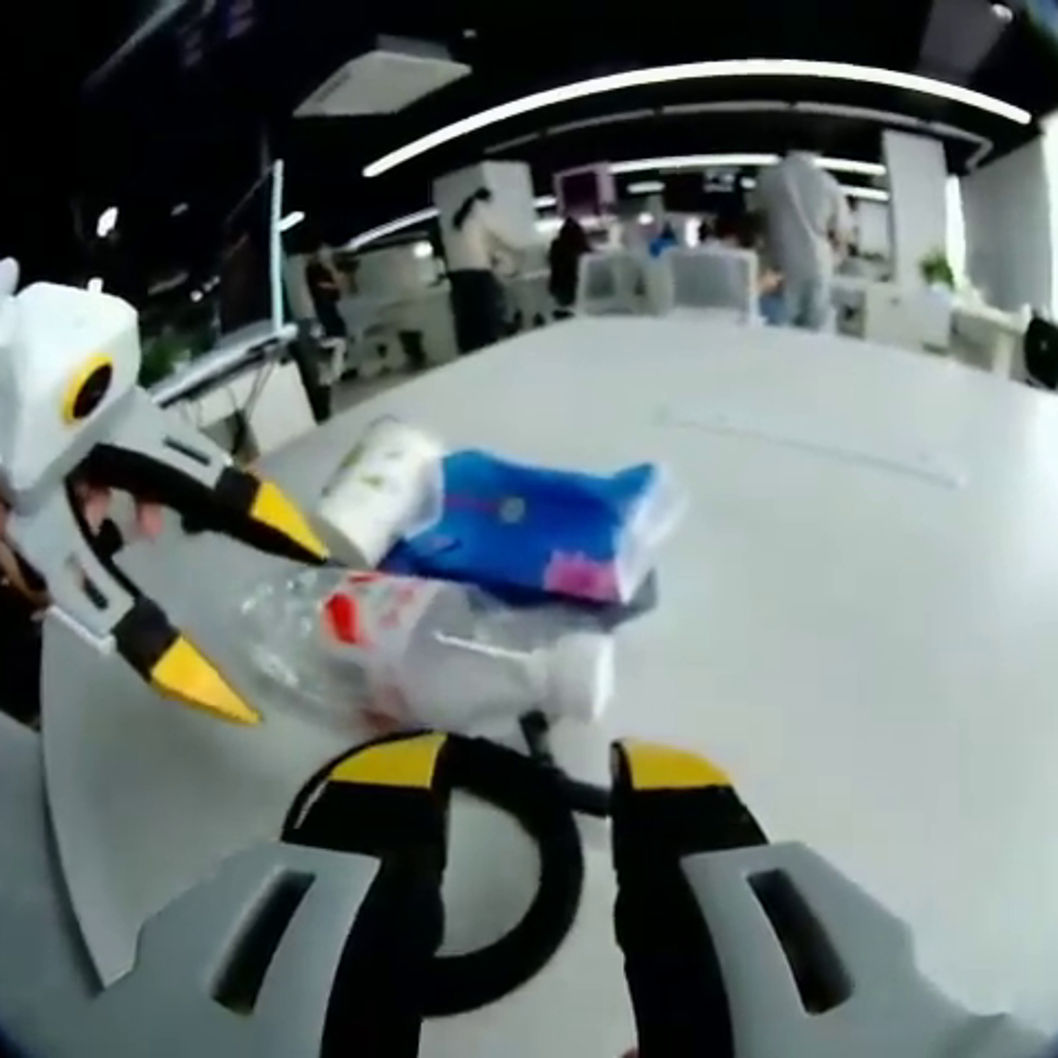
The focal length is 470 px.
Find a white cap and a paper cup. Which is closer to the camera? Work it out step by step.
White cap: at (580, 655), depth ≈ 15.7 cm
Paper cup: at (380, 497), depth ≈ 25.5 cm
Comparison: 15.7 < 25.5
Answer: white cap
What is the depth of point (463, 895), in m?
0.122
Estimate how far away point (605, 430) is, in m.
0.417
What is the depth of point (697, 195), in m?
2.403
